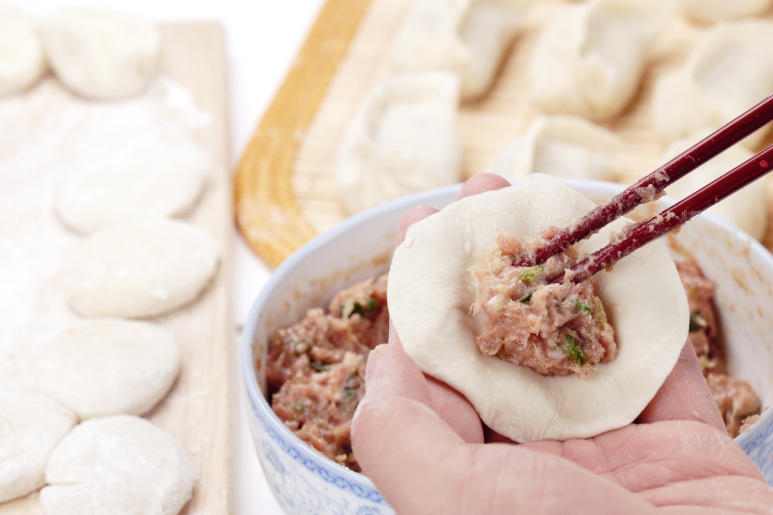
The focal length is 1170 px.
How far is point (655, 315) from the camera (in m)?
0.311
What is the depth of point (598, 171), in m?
0.465
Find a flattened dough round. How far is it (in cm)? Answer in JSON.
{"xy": [510, 384], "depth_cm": 30.9}
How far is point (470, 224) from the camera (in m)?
0.323
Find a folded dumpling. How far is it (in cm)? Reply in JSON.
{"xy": [400, 141], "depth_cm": 47.5}
